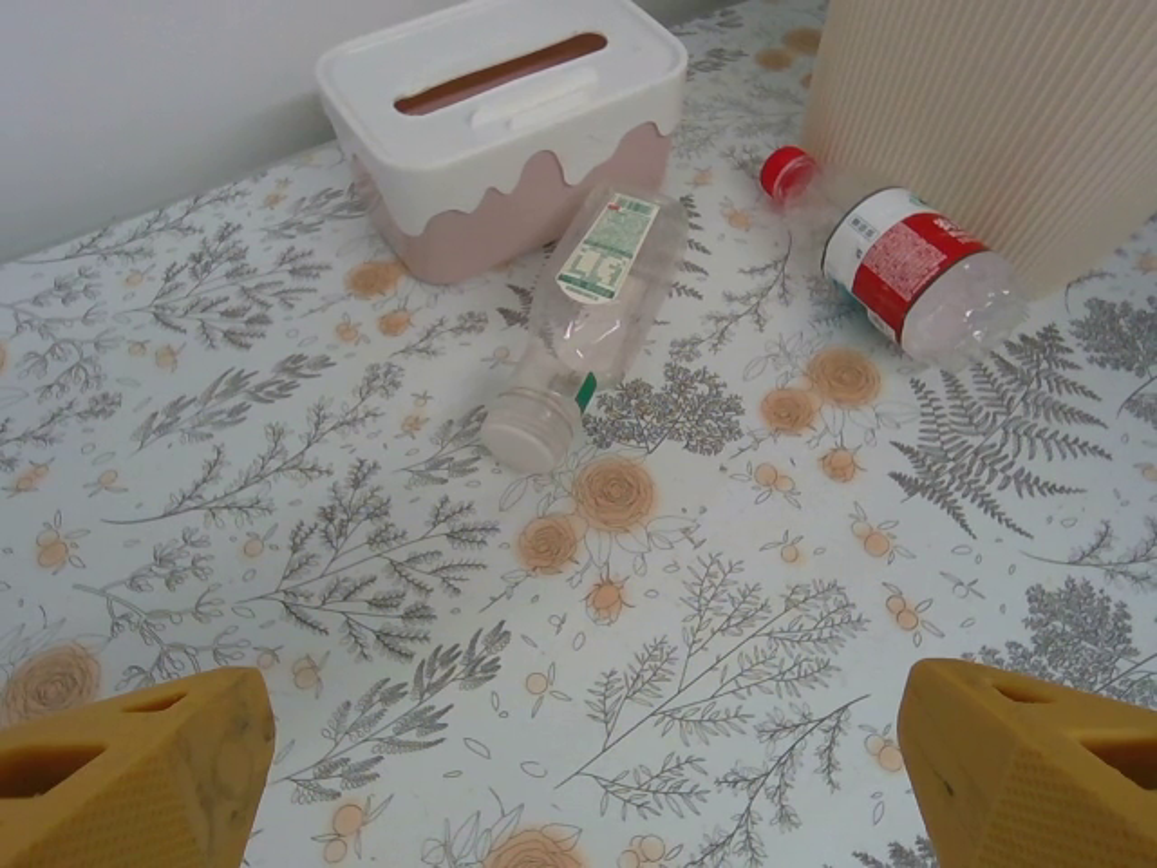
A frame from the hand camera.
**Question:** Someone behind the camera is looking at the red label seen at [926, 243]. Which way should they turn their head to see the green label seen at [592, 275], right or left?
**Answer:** left

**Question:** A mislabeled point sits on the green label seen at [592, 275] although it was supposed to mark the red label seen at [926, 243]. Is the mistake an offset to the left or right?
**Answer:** left

